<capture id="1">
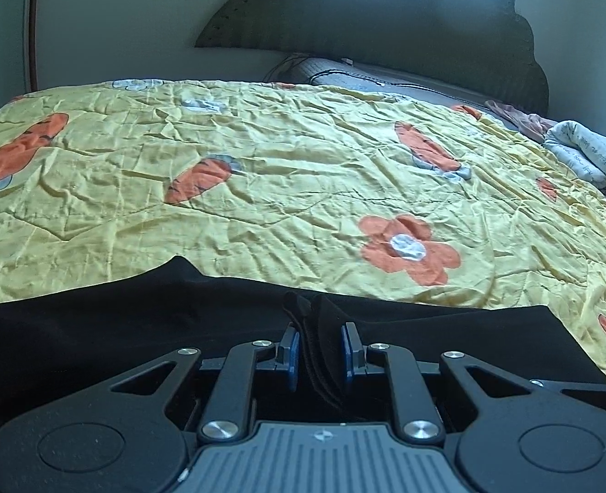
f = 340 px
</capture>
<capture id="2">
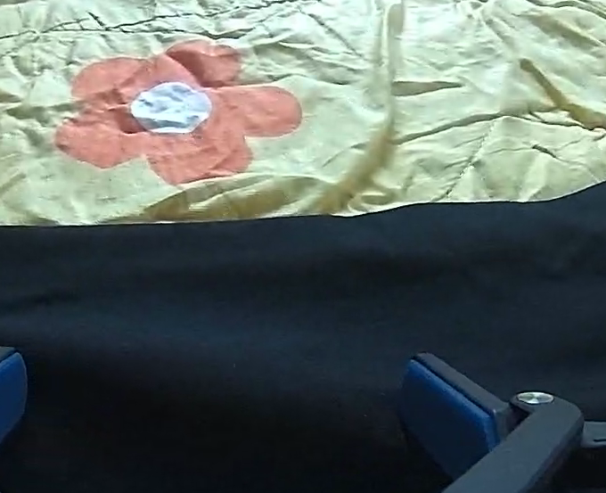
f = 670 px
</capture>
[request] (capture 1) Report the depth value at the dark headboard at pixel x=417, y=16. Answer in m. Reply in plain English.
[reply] The depth of the dark headboard at pixel x=417, y=16 is 1.223 m.
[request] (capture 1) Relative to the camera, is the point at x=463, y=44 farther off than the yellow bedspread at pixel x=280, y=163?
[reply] Yes.
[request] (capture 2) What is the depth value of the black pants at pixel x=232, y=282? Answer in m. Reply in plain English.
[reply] The black pants at pixel x=232, y=282 sits 0.195 m from the camera.
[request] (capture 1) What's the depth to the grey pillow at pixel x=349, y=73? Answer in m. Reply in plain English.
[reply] The estimated depth of the grey pillow at pixel x=349, y=73 from the camera is 1.026 m.
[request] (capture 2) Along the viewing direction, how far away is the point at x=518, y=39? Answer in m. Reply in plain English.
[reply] The point at x=518, y=39 sits 0.338 m from the camera.
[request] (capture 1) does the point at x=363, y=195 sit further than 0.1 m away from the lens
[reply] Yes.
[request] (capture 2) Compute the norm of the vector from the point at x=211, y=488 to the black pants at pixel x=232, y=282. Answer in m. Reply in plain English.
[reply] The straight-line distance between the point at x=211, y=488 and the black pants at pixel x=232, y=282 is 0.063 m.
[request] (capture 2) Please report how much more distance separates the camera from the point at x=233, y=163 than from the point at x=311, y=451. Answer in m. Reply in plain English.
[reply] The front-to-back separation from the point at x=311, y=451 back to the point at x=233, y=163 is 0.086 m.
